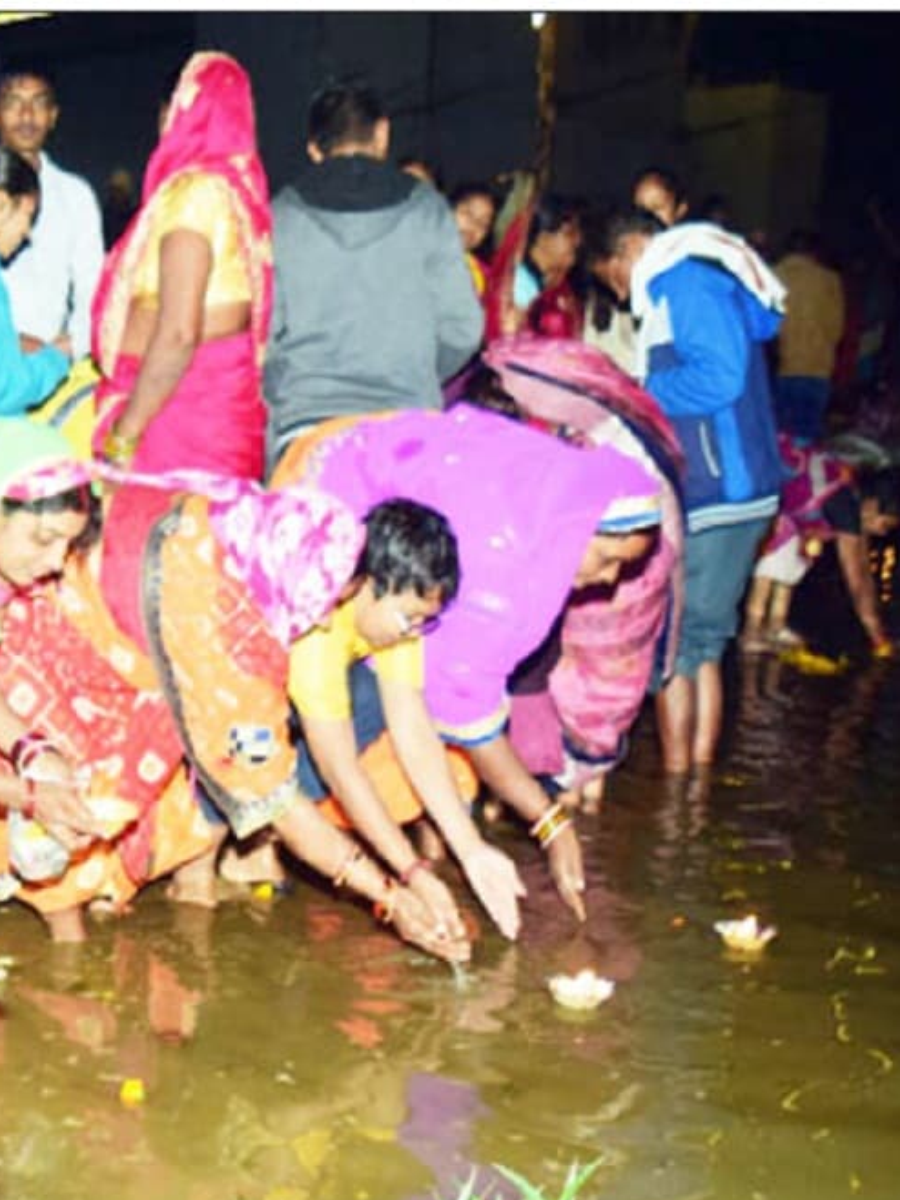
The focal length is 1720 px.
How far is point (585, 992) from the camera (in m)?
3.996
